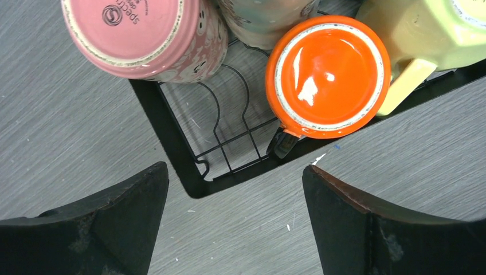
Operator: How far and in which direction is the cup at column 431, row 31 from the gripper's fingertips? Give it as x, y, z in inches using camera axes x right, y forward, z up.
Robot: [4.3, -0.6, 3.1]
